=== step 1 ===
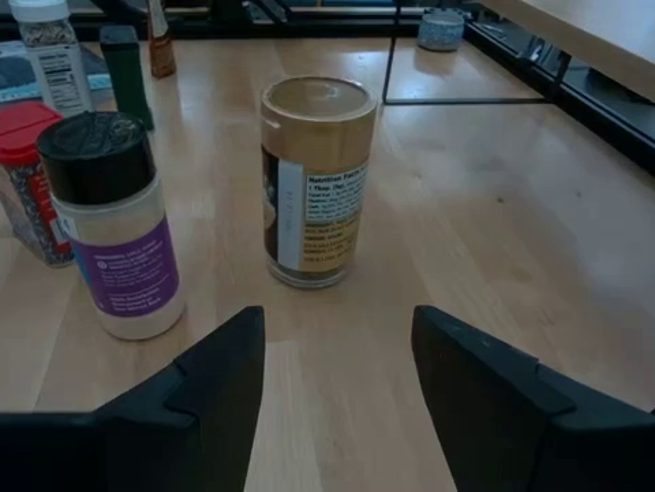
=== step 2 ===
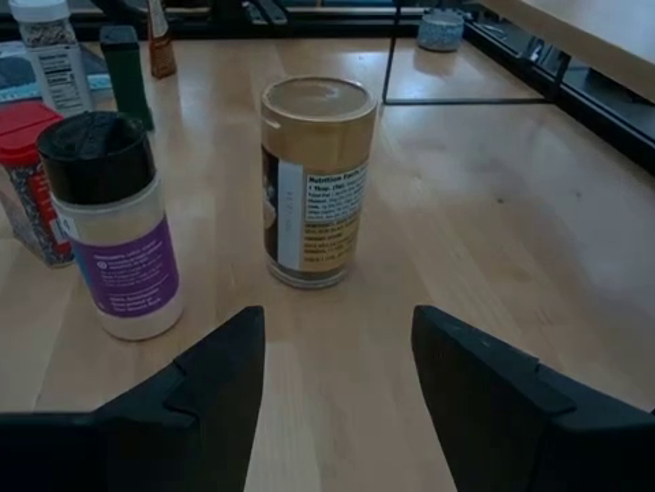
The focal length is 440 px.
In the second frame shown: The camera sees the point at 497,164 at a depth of 41.3 cm.
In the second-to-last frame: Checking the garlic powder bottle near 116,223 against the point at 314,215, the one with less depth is the garlic powder bottle near 116,223.
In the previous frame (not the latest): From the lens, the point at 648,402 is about 23.6 cm away.
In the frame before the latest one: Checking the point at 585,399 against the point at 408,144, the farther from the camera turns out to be the point at 408,144.
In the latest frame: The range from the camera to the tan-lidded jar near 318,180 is 22.5 cm.
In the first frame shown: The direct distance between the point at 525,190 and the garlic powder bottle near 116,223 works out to 32.8 cm.
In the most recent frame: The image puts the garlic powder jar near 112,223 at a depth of 17.9 cm.
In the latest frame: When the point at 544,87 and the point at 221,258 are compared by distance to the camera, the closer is the point at 221,258.
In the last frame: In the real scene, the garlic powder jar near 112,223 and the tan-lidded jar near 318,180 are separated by 9.9 cm, point to point.
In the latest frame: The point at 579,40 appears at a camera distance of 21.0 cm.
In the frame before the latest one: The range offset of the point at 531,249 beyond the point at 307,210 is 8.7 cm.
